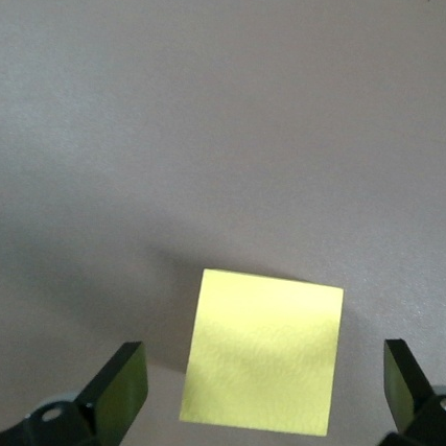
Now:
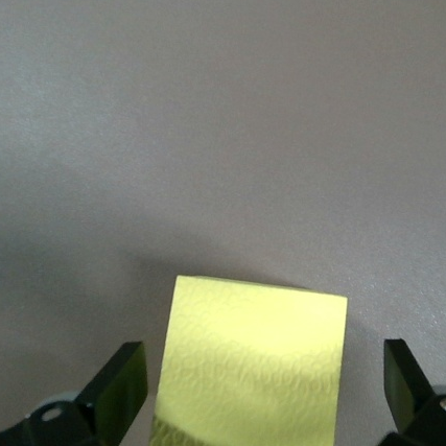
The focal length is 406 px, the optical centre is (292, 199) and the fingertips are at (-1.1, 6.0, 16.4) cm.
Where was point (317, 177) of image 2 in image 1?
[318, 183]
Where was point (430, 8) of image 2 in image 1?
[421, 34]
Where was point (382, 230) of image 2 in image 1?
[375, 231]
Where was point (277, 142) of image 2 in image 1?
[283, 151]
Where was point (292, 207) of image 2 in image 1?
[296, 210]
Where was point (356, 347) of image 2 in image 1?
[350, 332]
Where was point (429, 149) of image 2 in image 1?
[417, 161]
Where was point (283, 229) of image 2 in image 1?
[288, 229]
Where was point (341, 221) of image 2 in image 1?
[338, 223]
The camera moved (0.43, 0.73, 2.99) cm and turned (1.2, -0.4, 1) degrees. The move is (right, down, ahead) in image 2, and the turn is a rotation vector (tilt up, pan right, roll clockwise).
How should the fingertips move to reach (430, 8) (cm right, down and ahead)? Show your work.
Same point in image 1: (421, 34)
Lens distortion: small
Corrected for the turn = (421, 34) rotated by (-1.2, 0.4, -1) degrees = (420, 41)
Shift in y = 41 - 8 = 33 px
Pixels from centre = 41 - 199 = -158 px
Depth = (focal length * move down - pixels from centre * move ahead) / shift = (406 * 0.73 - (-158) * 2.99) / 33 = (296.38 - (-472.42)) / 33 = 768.8 / 33 = 23.3 cm
Right of the camera = (x - centre x) * depth / focal length = (430 - 292) * 23.3 / 406 = 7.9 cm
Down from the camera = (y - centre y) * depth / focal length = (8 - 199) * 23.3 / 406 = -11.0 cm
From the fingertips = (right, down, depth) - fingertips = (7.9, -11.0, 23.3) - (-1.1, 6.0, 16.4) = (9.0, -17.0, 6.9) cm
Between the fingers? no
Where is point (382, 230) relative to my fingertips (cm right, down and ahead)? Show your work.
Same point in image 1: (375, 231)
Lens distortion: small
Corrected for the turn = (375, 231) rotated by (-1.2, 0.4, -1) degrees = (379, 238)
Shift in y = 238 - 230 = 8 px, too small to triangulate
Depth ~ 21.2 cm
Right of the camera = (x - centre x) * depth / focal length = (382 - 292) * 21.2 / 406 = 4.7 cm
Down from the camera = (y - centre y) * depth / focal length = (230 - 199) * 21.2 / 406 = 1.6 cm
From the fingertips = (right, down, depth) - fingertips = (4.7, 1.6, 21.2) - (-1.1, 6.0, 16.4) = (5.8, -4.4, 4.8) cm
Between the fingers? no
